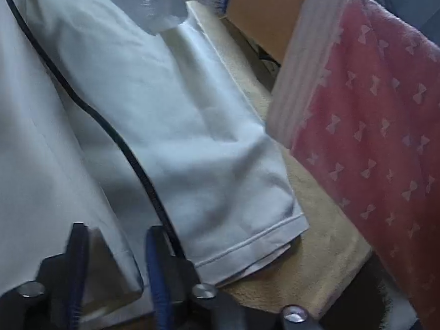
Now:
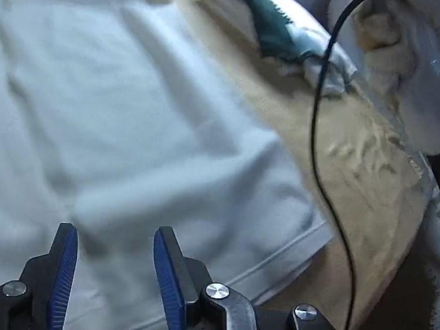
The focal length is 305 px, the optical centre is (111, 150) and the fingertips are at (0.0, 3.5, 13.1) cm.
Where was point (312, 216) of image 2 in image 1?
[293, 206]
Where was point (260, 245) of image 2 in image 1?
[250, 223]
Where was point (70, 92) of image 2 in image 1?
[94, 59]
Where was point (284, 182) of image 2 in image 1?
[273, 172]
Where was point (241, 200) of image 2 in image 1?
[237, 181]
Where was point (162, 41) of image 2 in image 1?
[177, 28]
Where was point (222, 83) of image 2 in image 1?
[225, 76]
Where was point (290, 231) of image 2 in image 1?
[275, 215]
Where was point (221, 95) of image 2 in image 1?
[223, 86]
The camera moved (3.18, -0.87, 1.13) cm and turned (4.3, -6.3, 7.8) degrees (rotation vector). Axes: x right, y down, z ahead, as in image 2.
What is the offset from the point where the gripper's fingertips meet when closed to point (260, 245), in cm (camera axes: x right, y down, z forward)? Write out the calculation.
Match in image 1: (250, 223)
Lens distortion: noticeable, but triangulation still works here
Corrected for the turn = (250, 223) rotated by (-4.3, 6.3, -7.8) degrees = (307, 229)
Parallax in x = 307 − 260 = 47 px
Pixels from centre = 307 − 111 = 196 px
Depth = (focal length × move right − pixels from centre × move ahead) ÷ parallax = (305 × 3.18 − 196 × 1.13) ÷ 47 = (969.9 − 221.48) ÷ 47 = 748.42 ÷ 47 = 15.9 cm
Right of the camera ≈ 8.8 cm
Down from the camera ≈ 5.7 cm
Offset = (right, down, depth) − fingertips = (8.8, 5.7, 15.9) − (0.0, 3.5, 13.1) = (8.8, 2.2, 2.8) cm
Is that point where the fingertips would close? no
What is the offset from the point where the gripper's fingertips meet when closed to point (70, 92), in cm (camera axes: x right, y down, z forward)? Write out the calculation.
Match in image 1: (94, 59)
Lens distortion: small
Corrected for the turn = (94, 59) rotated by (-4.3, 6.3, -7.8) degrees = (117, 84)
Parallax in x = 117 − 70 = 47 px
Pixels from centre = 117 − 111 = 6 px
Depth = (focal length × move right − pixels from centre × move ahead) ÷ parallax = (305 × 3.18 − 6 × 1.13) ÷ 47 = (969.9 − 6.78) ÷ 47 = 963.12 ÷ 47 = 20.5 cm
Right of the camera = (x − centre x) × depth ÷ focal length = (70 − 111) × 20.5 ÷ 305 = -2.8 cm
Down from the camera = (y − centre y) × depth ÷ focal length = (92 − 150) × 20.5 ÷ 305 = -3.9 cm
Offset = (right, down, depth) − fingertips = (-2.8, -3.9, 20.5) − (0.0, 3.5, 13.1) = (-2.8, -7.4, 7.4) cm
Is that point where the fingertips would close? no
